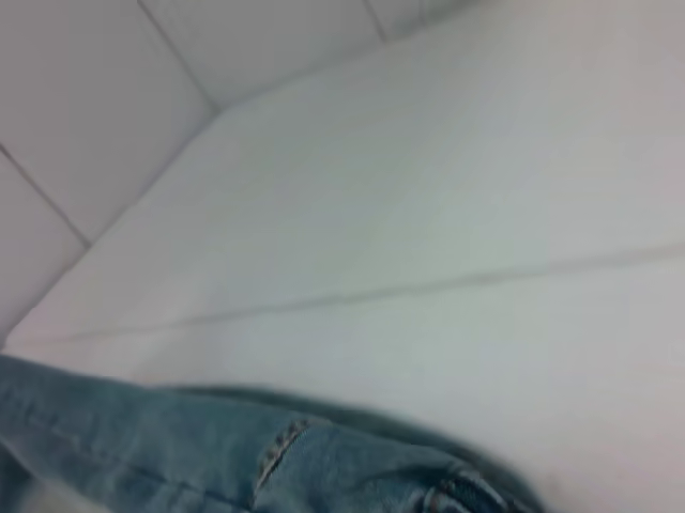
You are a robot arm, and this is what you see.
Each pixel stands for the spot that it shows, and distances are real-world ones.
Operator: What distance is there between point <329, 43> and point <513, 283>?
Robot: About 0.607 m
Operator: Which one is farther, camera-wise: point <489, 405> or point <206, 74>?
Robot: Point <206, 74>
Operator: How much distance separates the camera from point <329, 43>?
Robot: About 0.909 m
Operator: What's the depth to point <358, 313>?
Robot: About 0.484 m
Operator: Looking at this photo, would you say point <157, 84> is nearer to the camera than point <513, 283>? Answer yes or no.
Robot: No
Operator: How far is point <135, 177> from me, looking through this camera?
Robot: About 0.984 m
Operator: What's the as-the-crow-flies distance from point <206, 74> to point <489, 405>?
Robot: About 0.819 m
